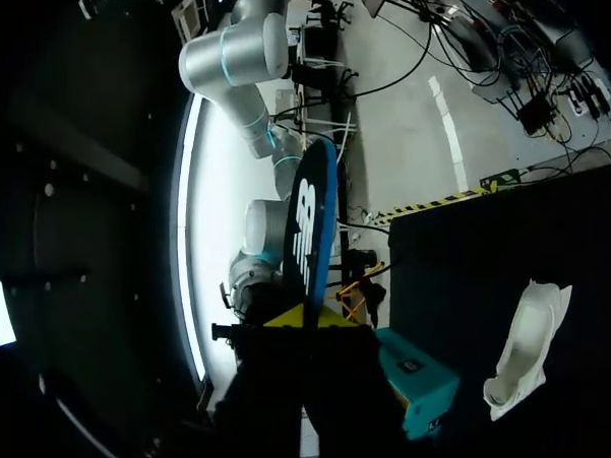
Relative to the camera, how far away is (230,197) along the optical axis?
10.004ft

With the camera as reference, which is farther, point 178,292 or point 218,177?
point 218,177

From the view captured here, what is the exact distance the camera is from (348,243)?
3.36 meters

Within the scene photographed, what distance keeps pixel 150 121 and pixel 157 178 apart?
115.0 centimetres

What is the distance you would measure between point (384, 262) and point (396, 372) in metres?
1.95

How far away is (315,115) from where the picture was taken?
327.5 cm

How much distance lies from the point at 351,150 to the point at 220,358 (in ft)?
13.28

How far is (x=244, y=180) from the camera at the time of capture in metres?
3.08

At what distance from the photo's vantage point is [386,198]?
2149mm

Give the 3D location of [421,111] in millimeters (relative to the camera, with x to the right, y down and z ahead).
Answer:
(948, -971, 1378)

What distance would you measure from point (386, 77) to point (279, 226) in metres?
2.31

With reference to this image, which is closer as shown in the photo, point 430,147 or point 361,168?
point 430,147

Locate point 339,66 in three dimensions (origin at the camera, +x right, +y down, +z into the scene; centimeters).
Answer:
(56.1, -277.7, 285.3)

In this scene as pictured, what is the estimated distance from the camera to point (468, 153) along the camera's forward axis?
99.1cm

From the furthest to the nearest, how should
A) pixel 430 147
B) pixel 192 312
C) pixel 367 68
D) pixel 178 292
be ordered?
1. pixel 192 312
2. pixel 178 292
3. pixel 367 68
4. pixel 430 147

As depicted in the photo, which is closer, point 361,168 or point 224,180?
point 361,168

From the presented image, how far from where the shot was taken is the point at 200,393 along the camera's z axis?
8.374ft

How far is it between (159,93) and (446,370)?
4.73 m

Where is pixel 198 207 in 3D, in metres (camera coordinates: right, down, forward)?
(-1.636, -0.327, 2.990)

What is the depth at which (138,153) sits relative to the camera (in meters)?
2.46

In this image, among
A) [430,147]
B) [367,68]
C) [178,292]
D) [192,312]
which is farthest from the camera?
[192,312]

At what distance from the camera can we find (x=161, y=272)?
2572 millimetres

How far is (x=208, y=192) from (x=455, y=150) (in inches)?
123.35
